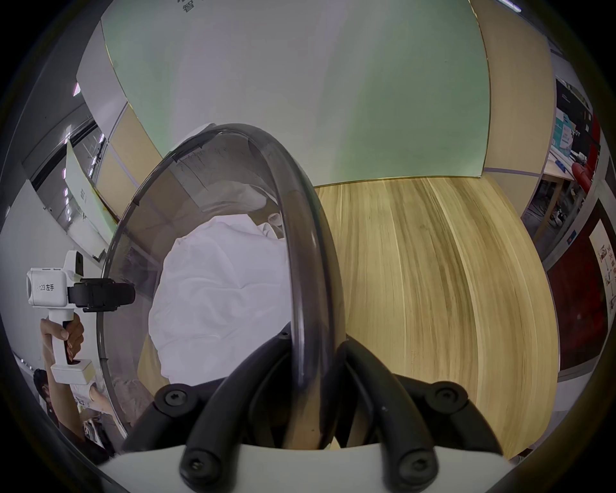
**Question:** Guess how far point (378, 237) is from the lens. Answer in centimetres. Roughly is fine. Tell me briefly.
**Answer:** Depth: 40 cm.

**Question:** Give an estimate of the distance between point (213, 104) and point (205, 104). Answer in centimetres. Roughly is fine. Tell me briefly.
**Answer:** Around 3 cm.

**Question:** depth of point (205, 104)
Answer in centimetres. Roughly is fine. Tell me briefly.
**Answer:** Close to 39 cm.

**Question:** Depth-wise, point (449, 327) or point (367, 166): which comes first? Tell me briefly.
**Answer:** Point (449, 327) is nearer the lens.

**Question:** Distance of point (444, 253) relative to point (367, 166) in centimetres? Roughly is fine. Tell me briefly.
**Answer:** Around 33 cm.

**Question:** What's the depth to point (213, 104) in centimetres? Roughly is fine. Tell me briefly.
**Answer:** Approximately 39 cm.

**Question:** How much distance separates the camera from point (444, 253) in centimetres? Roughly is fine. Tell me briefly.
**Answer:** Around 32 cm.

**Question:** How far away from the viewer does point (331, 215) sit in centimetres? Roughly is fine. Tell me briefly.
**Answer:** Around 48 cm.

